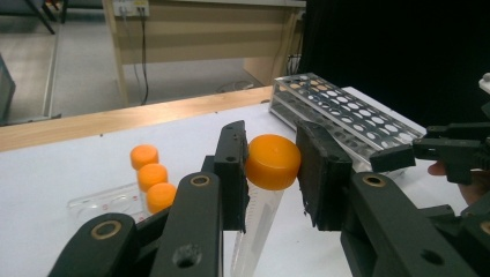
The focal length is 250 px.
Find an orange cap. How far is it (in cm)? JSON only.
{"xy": [271, 169], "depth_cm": 8.9}
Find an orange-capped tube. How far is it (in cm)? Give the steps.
Position in the image: (143, 154)
Opposite edges: (131, 160), (157, 151)
Apparent size = √((157 - 131)² + (160 - 151)²) = 28 px
Real size ≈ 2.0 cm
Distance from the camera = focal length × real size / apparent size = 250 × 2.0 / 28 = 17.9 cm
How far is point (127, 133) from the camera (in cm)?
40.3
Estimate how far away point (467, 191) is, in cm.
23.4
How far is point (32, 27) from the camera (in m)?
2.780
